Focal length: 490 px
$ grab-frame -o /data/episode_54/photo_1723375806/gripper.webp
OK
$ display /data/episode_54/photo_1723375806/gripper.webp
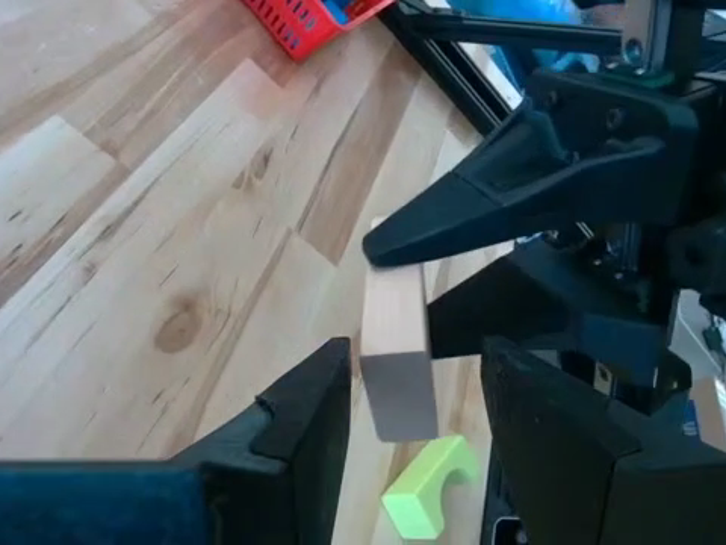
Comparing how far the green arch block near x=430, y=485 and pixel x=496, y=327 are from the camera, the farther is the green arch block near x=430, y=485.
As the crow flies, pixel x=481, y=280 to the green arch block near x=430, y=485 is 176 millimetres.
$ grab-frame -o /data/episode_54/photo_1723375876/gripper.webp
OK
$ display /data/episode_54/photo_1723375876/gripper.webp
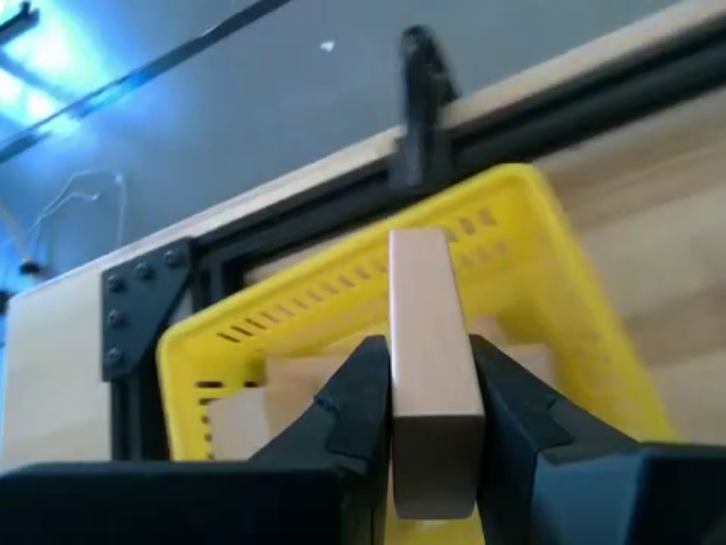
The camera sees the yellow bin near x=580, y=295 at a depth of 137 millimetres.
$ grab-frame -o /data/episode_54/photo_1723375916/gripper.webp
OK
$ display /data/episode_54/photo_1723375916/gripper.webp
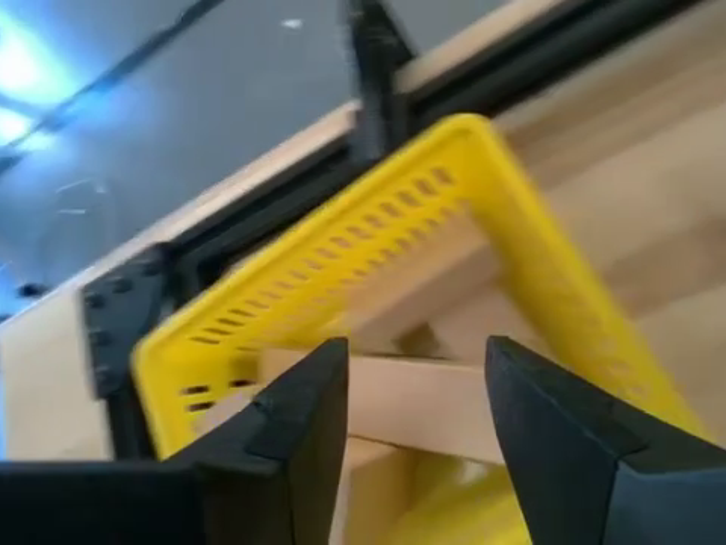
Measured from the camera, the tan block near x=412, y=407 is 155 millimetres away.
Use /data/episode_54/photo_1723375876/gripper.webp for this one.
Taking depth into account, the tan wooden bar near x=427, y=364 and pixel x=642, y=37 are 184 millimetres apart.
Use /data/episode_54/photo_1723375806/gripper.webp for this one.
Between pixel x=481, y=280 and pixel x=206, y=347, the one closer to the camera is pixel x=481, y=280.
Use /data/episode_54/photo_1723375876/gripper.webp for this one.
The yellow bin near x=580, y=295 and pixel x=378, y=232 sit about 67 millimetres from each other.
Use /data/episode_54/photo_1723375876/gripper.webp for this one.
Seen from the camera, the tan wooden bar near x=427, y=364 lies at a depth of 85 millimetres.
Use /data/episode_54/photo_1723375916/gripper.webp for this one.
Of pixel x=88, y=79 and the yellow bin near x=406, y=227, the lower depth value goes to the yellow bin near x=406, y=227.
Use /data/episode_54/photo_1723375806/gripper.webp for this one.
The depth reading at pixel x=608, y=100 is 123 millimetres.
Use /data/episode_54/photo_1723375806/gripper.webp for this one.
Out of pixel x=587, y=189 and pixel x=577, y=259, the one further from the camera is pixel x=577, y=259.
